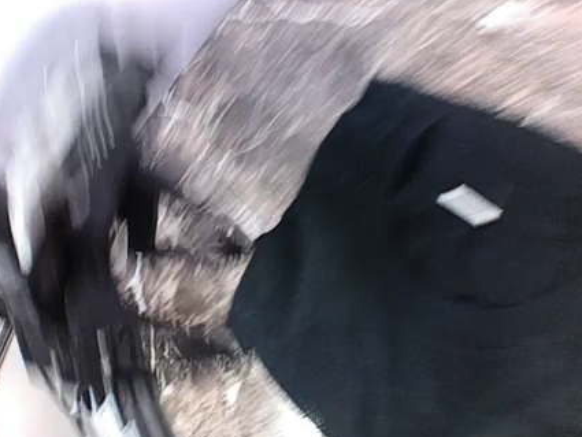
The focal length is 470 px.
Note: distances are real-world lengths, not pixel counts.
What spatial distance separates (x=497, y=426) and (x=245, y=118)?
0.381 meters

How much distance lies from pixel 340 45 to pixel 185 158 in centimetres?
22.5

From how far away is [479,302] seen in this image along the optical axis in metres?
0.265

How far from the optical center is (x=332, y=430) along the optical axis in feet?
0.981

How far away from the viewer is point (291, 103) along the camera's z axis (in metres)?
0.449

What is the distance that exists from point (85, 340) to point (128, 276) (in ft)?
1.266

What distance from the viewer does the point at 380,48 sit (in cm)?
39.8

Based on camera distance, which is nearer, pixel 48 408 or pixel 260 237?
pixel 260 237

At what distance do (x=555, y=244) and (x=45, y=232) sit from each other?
0.265 m

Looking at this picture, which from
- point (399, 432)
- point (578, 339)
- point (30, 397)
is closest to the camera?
point (578, 339)

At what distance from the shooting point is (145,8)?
0.595 m

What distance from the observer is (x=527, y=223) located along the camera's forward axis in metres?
0.260

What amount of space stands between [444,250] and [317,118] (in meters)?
0.183

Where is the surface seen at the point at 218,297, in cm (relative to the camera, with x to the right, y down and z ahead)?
(-6.7, 7.2, 42.1)

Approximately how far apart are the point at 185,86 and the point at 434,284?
45.8 centimetres

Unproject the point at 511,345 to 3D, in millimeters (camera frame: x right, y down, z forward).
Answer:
(126, 73, 242)

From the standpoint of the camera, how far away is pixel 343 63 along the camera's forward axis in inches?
16.59

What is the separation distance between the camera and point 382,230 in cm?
32.9

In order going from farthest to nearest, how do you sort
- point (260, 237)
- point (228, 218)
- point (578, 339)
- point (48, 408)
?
point (48, 408) → point (228, 218) → point (260, 237) → point (578, 339)

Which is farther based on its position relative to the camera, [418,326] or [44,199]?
[418,326]

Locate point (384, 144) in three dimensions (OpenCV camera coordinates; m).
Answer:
(0.072, -0.058, 0.356)

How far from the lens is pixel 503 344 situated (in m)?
0.246

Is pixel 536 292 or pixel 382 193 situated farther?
pixel 382 193
